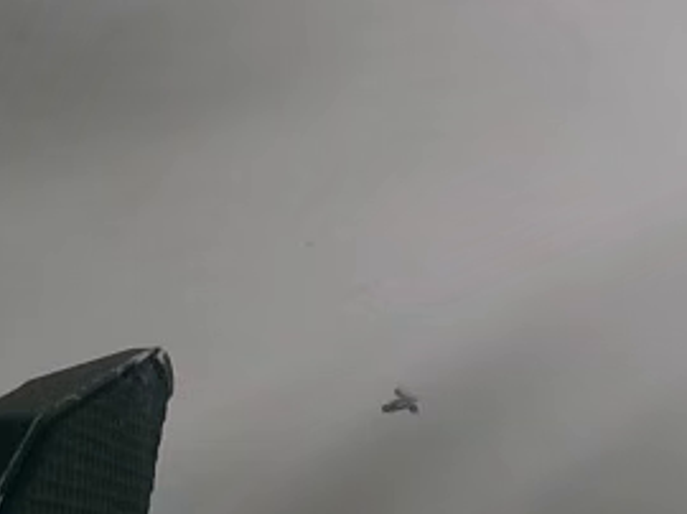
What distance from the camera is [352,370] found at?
0.714 feet

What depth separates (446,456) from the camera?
202 millimetres

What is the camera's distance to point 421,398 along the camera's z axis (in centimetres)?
21.3

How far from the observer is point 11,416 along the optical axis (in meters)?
0.079

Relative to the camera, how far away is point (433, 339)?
8.91 inches

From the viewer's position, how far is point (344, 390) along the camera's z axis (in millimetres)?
213
